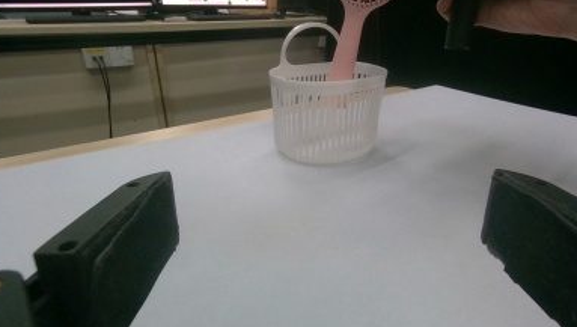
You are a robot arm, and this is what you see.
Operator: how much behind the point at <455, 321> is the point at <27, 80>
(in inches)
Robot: 38.6
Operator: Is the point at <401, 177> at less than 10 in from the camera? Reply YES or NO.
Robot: NO.
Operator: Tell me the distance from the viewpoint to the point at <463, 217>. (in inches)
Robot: 10.8
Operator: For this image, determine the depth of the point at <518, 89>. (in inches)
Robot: 35.8
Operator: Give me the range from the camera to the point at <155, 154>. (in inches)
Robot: 15.1
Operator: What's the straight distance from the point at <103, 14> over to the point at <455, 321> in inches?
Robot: 71.3
